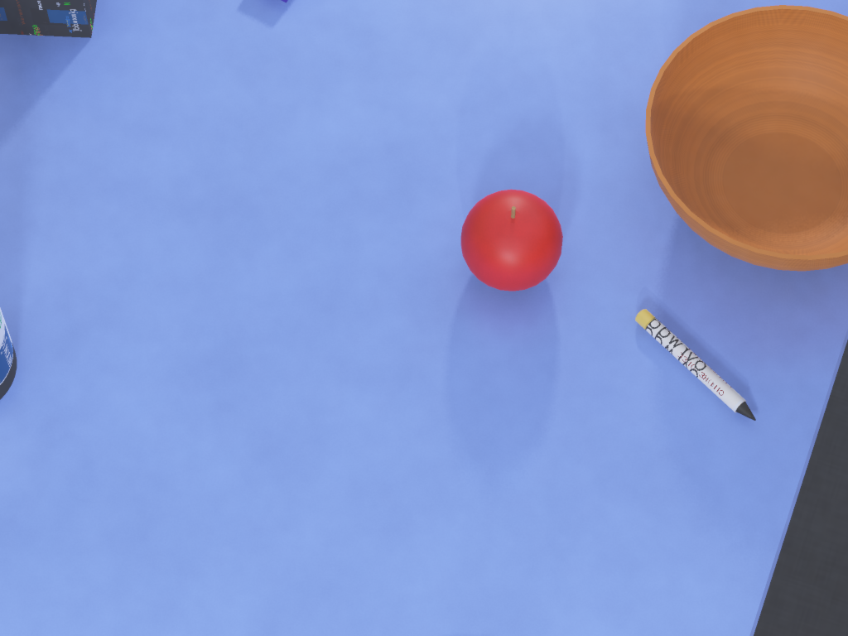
Q: What distance is the bowl at (x=758, y=136) from the camera at?
A) 0.72 m
B) 1.50 m
C) 0.34 m
D) 0.16 m
A: B
Q: Quick check: how far is the bowl at (x=758, y=136) from the pen at (x=693, y=363)?
A) 0.10 m
B) 0.17 m
A: B
Q: How far off is the pen at (x=693, y=363) from whoever took this picture?
A) 2.53 m
B) 1.42 m
A: B
Q: Distance of the spot at (x=37, y=12) relative to the spot at (x=794, y=223)?
A) 0.24 m
B) 0.11 m
C) 1.08 m
D) 0.50 m
A: D
Q: Distance between the spot at (x=501, y=373) and the spot at (x=590, y=475) please
A) 0.12 m
B) 0.09 m
A: B
Q: Is the camera more than 2.4 m away from the spot at (x=37, y=12)?
A) No
B) Yes
A: A
